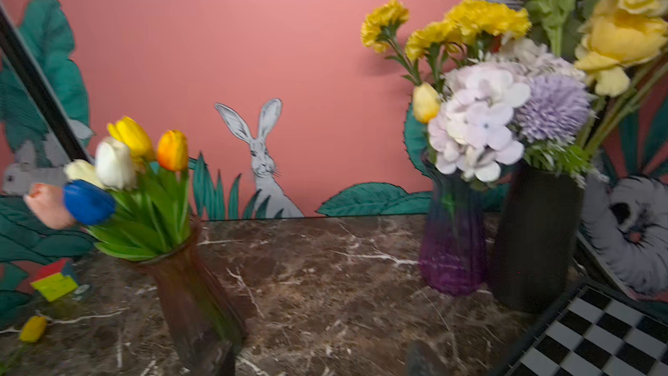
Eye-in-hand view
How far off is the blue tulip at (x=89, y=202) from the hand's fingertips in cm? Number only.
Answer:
26.8
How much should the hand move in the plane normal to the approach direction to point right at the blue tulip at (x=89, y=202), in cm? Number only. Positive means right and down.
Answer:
-21.1, +3.4
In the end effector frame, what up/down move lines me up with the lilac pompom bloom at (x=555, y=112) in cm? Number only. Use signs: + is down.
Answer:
-3.7
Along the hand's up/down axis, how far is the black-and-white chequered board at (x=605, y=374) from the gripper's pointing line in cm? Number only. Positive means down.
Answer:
+21.5
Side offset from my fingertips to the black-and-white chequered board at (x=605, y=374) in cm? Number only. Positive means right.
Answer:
+31.6
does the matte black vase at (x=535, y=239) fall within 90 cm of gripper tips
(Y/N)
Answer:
Y
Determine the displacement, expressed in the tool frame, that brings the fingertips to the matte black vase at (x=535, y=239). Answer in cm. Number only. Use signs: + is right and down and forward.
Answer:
+28.3, +12.5, +24.0
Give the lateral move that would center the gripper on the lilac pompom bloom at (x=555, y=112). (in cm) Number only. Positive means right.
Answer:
+21.2
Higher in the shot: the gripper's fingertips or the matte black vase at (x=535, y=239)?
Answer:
the matte black vase at (x=535, y=239)
